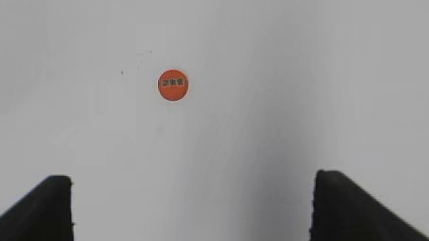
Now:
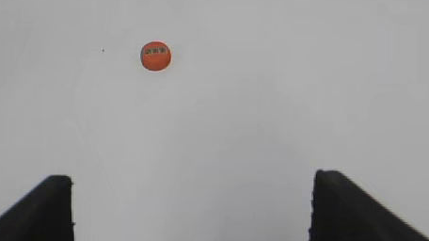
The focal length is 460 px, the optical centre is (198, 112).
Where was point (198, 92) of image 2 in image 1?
[213, 129]
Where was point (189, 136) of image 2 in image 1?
[200, 178]
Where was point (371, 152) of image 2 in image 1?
hidden
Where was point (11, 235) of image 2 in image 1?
on the gripper
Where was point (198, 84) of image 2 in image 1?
[212, 119]
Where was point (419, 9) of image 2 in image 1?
out of view
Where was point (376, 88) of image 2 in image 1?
[391, 135]
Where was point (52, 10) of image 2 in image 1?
[69, 20]
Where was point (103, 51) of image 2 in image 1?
[120, 74]
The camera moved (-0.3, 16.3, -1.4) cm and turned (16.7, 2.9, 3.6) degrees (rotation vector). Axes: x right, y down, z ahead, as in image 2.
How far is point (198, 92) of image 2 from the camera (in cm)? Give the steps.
Match in image 1: (213, 129)
Lens distortion: small
Corrected for the turn = (213, 129) rotated by (-16.7, -2.9, -3.6) degrees = (195, 268)
Disparity in y = 268 − 92 = 176 px
Pixels from centre = 268 − 112 = 156 px
Depth = (focal length × move down − pixels from centre × move ahead) ÷ disparity = (460 × 16.3 − 156 × (-1.4)) ÷ 176 = (7498 − (-218.4)) ÷ 176 = 7716.4 ÷ 176 = 43.8 cm
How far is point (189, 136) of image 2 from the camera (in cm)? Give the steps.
Match in image 1: (200, 178)
Lens distortion: small
Corrected for the turn = (200, 178) rotated by (-16.7, -2.9, -3.6) degrees = (185, 326)
Disparity in y = 326 − 136 = 190 px
Pixels from centre = 326 − 112 = 214 px
Depth = (focal length × move down − pixels from centre × move ahead) ÷ disparity = (460 × 16.3 − 214 × (-1.4)) ÷ 190 = (7498 − (-299.6)) ÷ 190 = 7797.6 ÷ 190 = 41.0 cm
